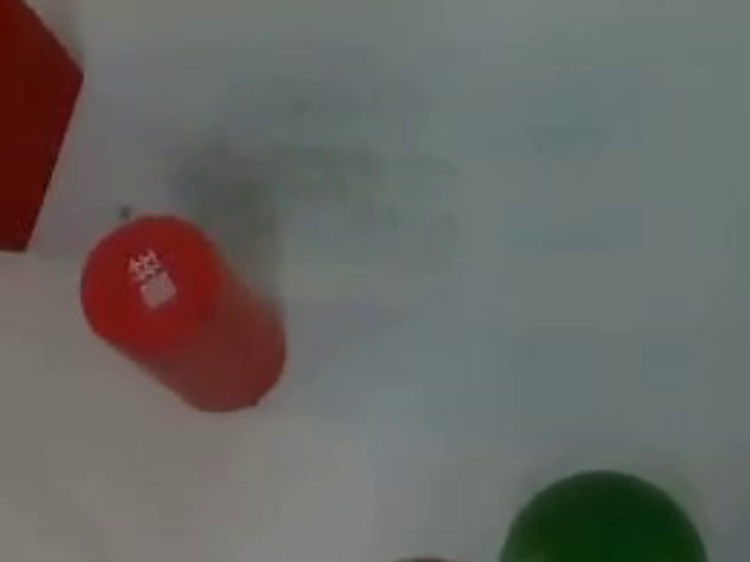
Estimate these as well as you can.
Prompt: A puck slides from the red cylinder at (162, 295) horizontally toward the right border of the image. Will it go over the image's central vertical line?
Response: yes

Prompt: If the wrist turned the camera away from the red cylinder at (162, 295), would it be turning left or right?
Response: right

